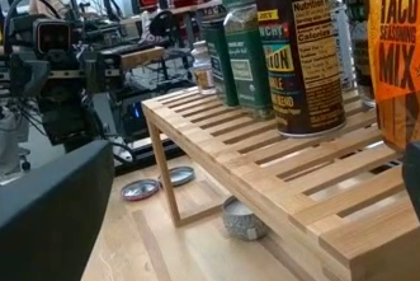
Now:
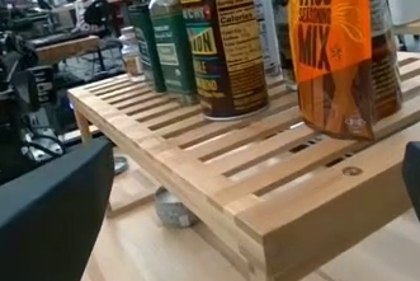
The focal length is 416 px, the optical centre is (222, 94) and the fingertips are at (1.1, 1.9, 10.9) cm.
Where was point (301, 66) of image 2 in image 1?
[381, 85]
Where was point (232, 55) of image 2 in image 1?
[310, 72]
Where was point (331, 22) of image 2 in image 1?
[416, 41]
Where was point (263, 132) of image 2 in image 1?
[341, 151]
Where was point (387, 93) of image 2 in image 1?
out of view
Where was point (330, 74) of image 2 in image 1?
[414, 93]
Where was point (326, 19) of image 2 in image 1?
[411, 38]
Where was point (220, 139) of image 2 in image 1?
[296, 156]
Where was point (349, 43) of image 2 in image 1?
out of view
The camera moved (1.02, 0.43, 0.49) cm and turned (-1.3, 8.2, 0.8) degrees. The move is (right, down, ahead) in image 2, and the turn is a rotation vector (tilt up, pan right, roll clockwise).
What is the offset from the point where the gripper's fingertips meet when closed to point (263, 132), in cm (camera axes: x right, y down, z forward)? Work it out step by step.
Same point in image 1: (341, 151)
Lens distortion: small
Corrected for the turn = (341, 151) rotated by (1.3, -8.2, -0.8) degrees = (279, 139)
Disparity in x = 279 − 263 = 16 px
Pixels from centre = 279 − 222 = 57 px
Depth = (focal length × move right − pixels from centre × move ahead) / disparity = (416 × 1.02 − 57 × 0.49) / 16 = (424.32 − 27.93) / 16 = 396.39 / 16 = 24.8 cm
Right of the camera = (x − centre x) × depth / focal length = (263 − 222) × 24.8 / 416 = 2.4 cm
Down from the camera = (y − centre y) × depth / focal length = (132 − 94) × 24.8 / 416 = 2.3 cm
From the fingertips = (right, down, depth) − fingertips = (2.4, 2.3, 24.8) − (1.1, 1.9, 10.9) = (1.3, 0.4, 13.9) cm
Would the fingertips close on that exact spot? no
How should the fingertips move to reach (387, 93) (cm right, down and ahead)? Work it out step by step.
Same point in image 1: out of view, so can't triangulate
Depth by eye ≈ 23.2 cm
Right of the camera = (x − centre x) × depth / focal length = (387 − 222) × 23.2 / 416 = 9.2 cm
Down from the camera = (y − centre y) × depth / focal length = (93 − 94) × 23.2 / 416 = -0.1 cm
From the fingertips = (right, down, depth) − fingertips = (9.2, -0.1, 23.2) − (1.1, 1.9, 10.9) = (8.1, -2.0, 12.3) cm
Would the fingertips close on that exact spot? no
